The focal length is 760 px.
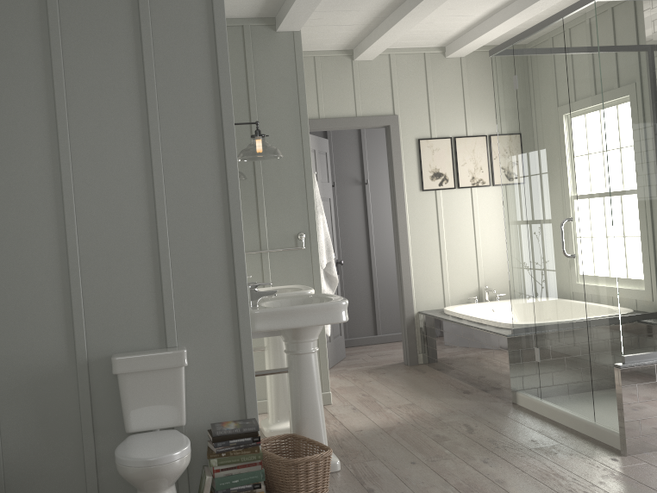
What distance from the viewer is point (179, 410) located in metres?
3.41

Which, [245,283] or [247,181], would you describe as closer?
[245,283]

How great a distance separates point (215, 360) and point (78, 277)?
726mm

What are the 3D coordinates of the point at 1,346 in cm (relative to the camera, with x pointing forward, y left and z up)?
(333, 144, -44)

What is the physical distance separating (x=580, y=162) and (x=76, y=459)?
2.96 m

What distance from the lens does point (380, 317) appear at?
802 cm

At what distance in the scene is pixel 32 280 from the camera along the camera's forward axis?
3358 millimetres

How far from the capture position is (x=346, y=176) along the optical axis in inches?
312

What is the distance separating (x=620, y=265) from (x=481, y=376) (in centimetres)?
186

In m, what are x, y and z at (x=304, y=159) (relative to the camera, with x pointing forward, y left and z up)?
(5.44, 0.17, 0.62)

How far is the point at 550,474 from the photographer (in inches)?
147

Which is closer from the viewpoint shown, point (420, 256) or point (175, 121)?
point (175, 121)

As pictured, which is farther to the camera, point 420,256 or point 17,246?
point 420,256

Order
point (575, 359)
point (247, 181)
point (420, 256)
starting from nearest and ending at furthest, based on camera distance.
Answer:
point (575, 359) < point (247, 181) < point (420, 256)

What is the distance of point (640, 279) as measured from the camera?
13.0 feet

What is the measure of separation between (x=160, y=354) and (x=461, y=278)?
13.0 ft

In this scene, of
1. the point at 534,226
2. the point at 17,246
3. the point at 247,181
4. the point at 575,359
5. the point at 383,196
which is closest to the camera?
the point at 17,246

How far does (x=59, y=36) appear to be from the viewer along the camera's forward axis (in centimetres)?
336

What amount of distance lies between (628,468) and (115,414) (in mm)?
2444

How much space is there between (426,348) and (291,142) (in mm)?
2304

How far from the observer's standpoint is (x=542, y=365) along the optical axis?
476 centimetres

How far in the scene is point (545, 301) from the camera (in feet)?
15.3

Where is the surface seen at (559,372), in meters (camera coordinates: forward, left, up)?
(4.58, -1.37, -0.75)
